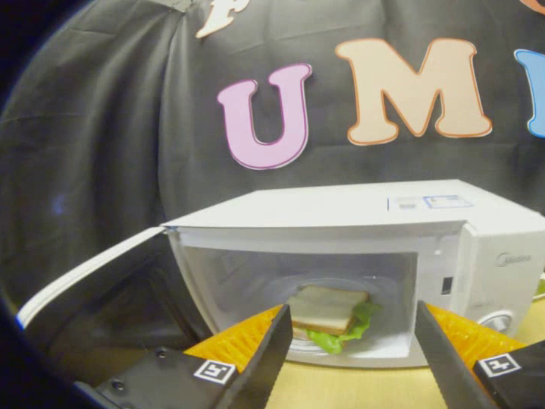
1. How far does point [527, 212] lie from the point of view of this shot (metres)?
It's roughly 0.134 metres from the lens.
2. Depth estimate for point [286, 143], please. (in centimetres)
Somewhere near 62.2 centimetres.
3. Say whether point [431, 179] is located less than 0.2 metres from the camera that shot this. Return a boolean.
False
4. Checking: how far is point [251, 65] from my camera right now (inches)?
Point [251, 65] sits about 24.2 inches away.
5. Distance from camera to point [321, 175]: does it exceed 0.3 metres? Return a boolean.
True
